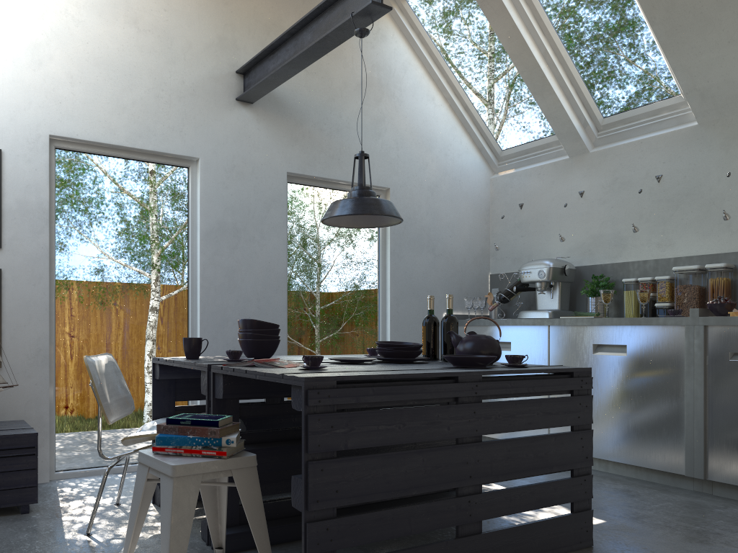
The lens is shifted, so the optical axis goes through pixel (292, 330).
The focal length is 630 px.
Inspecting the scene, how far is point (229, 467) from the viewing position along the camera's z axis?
2192 mm

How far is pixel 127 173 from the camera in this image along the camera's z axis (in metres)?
4.19

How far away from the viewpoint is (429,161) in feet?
17.7

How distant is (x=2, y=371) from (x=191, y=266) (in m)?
1.40

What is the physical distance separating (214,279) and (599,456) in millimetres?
2881

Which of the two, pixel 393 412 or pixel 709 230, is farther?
pixel 709 230

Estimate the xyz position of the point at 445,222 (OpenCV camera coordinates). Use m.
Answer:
(1.35, -0.94, 5.50)

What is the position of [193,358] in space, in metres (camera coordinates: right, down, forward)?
(-0.50, 0.15, 3.23)

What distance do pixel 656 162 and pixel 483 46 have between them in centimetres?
159

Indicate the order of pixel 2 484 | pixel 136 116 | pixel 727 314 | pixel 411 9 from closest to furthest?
pixel 2 484 → pixel 727 314 → pixel 136 116 → pixel 411 9

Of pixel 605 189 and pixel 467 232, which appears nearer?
pixel 605 189

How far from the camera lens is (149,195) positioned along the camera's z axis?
4259 mm

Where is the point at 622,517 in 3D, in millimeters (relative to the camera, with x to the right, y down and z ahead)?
(1694, 963, 3243)

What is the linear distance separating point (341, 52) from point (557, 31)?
157 cm

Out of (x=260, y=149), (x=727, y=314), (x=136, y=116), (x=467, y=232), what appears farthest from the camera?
(x=467, y=232)

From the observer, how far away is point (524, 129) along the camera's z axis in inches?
211

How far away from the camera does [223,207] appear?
174 inches

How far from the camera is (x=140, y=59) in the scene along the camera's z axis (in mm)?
4133

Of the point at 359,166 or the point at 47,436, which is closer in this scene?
the point at 359,166

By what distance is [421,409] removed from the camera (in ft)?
7.51

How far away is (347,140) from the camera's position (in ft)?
16.3

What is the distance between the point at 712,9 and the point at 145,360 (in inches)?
160

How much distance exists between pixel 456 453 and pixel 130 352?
2.50 metres
